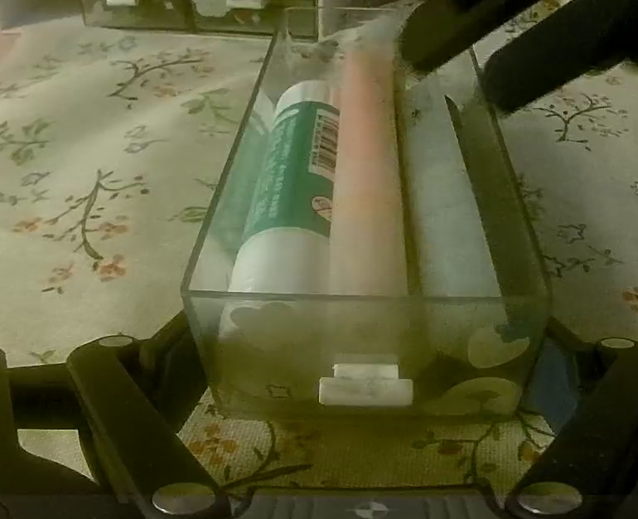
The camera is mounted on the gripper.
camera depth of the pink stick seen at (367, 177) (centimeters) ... 15.1
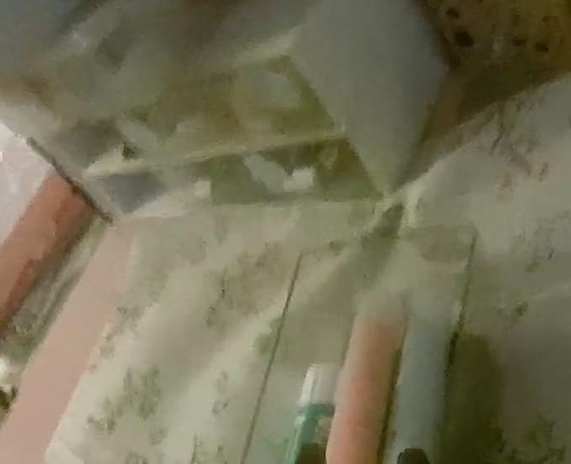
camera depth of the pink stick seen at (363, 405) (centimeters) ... 18.8
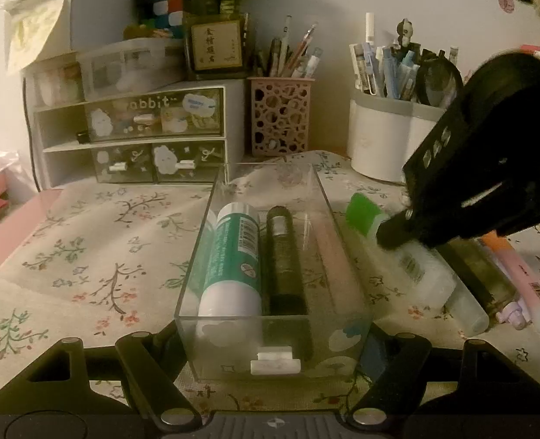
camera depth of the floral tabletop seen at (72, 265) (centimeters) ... 19.7
